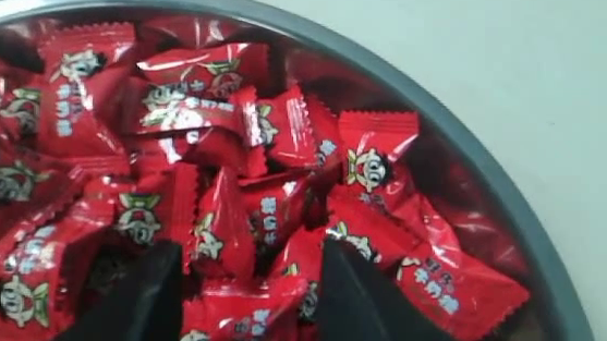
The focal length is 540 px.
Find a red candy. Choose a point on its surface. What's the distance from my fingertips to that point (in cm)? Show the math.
Where the fingertips would meet: pixel (254, 277), depth ≈ 12.0 cm
Red candy: pixel (220, 247), depth ≈ 14.1 cm
Ahead = object depth - fingertip depth = 14.1 - 12.0 = 2.1 cm
Right of the fingertips ≈ -0.9 cm
Down from the fingertips ≈ -0.2 cm
Distance = √(ahead² + right² + down²) = √(2.1² + (-0.9)² + (-0.2)²) = 2.3 cm
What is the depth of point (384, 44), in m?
0.211
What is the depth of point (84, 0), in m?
0.160
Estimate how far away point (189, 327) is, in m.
0.144
